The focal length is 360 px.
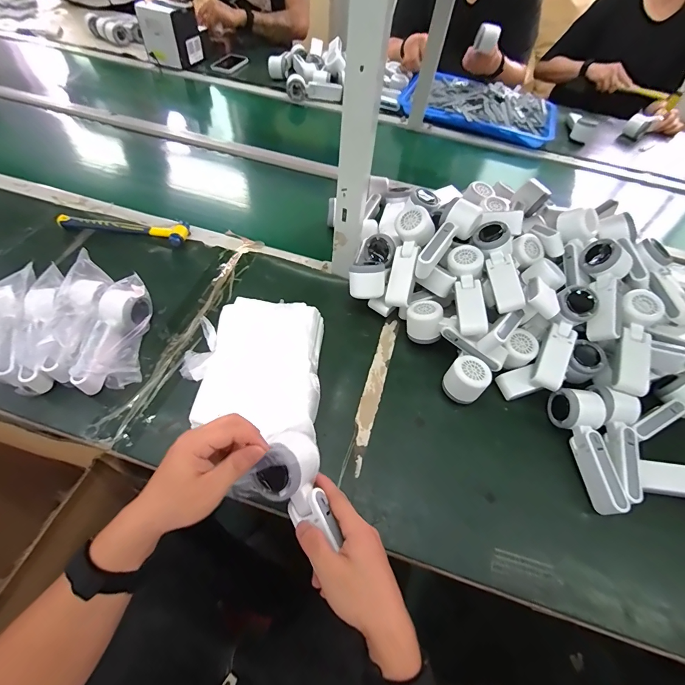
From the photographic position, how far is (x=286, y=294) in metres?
0.640

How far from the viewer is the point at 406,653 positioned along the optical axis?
0.985 ft

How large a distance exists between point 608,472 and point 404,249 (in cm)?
42.9

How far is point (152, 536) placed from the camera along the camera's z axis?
0.311m

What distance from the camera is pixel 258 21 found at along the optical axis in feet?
4.191

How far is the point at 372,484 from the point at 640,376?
0.415 m

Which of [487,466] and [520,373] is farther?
[520,373]

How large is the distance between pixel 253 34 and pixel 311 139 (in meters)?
0.500

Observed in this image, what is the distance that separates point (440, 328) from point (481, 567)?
321 mm

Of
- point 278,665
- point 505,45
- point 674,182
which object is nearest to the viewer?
point 278,665

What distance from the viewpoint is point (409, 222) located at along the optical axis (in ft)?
1.916

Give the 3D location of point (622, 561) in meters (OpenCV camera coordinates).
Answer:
(0.344, 0.269, 0.437)

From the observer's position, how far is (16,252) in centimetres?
66.5

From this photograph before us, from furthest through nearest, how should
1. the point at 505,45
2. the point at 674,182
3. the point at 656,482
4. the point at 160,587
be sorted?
the point at 505,45 > the point at 674,182 > the point at 160,587 > the point at 656,482

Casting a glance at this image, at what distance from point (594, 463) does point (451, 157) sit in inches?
39.09

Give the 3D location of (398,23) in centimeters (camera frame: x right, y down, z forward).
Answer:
(21.3, -121.8, 135.7)

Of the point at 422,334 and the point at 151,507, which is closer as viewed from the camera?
the point at 151,507

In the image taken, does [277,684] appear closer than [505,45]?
Yes

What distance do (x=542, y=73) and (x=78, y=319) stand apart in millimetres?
1750

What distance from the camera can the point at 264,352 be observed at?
0.524 m

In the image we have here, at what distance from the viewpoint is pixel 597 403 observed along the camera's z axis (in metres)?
0.519

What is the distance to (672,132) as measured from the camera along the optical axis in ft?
3.903

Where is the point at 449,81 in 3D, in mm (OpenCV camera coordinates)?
(366, -895, 1217)
